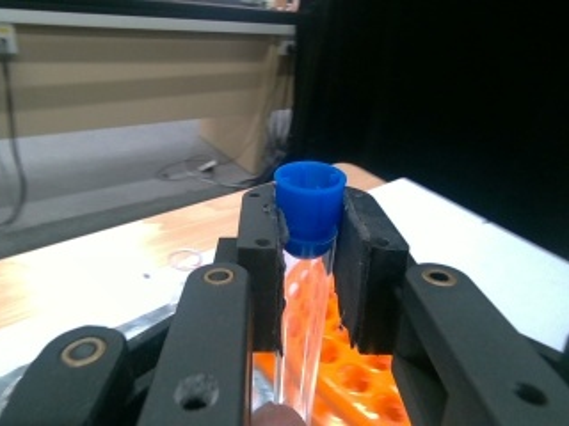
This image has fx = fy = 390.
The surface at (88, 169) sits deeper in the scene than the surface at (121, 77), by 0.43 m.
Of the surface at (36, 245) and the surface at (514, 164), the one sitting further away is the surface at (36, 245).
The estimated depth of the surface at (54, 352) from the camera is 0.06 m.
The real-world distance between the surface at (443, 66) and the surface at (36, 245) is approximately 1.44 m.
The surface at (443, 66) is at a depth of 1.11 m.
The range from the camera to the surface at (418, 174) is 1.23 m.
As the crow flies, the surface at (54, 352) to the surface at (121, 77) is 1.48 m.
